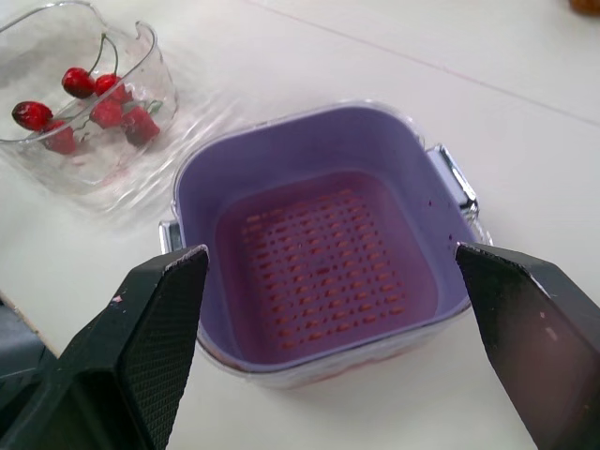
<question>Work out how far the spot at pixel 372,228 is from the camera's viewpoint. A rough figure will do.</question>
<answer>Looks like 25 cm.</answer>
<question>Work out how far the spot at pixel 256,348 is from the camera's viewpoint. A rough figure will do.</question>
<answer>Looks like 22 cm.</answer>
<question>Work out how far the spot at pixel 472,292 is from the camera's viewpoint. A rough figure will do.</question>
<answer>Looks like 9 cm.</answer>
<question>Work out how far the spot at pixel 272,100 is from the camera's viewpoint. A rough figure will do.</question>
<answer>Looks like 34 cm.</answer>
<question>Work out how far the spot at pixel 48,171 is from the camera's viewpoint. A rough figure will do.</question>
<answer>Looks like 33 cm.</answer>
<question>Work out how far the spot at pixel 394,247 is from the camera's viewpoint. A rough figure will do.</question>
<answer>Looks like 24 cm.</answer>
